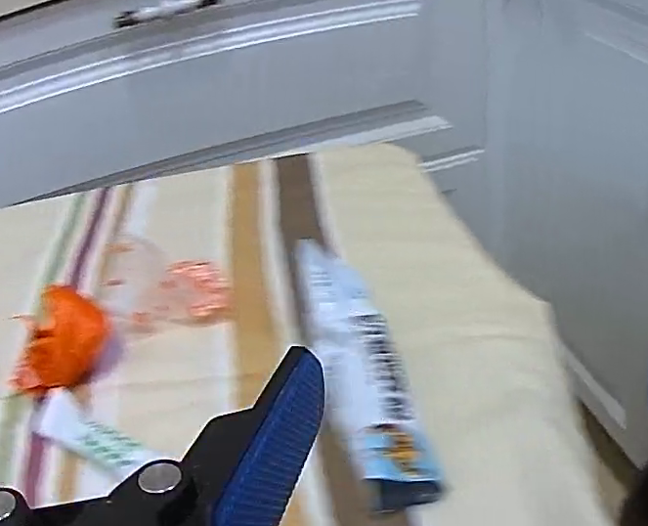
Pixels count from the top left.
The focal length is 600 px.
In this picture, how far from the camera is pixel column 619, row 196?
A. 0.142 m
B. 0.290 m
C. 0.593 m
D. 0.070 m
C
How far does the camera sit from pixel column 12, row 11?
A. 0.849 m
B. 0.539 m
B
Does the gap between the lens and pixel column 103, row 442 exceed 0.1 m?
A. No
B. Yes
B
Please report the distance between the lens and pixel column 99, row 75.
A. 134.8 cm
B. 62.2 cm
B
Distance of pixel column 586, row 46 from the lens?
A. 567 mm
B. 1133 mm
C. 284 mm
A
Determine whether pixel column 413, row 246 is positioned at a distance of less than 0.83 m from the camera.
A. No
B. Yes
B
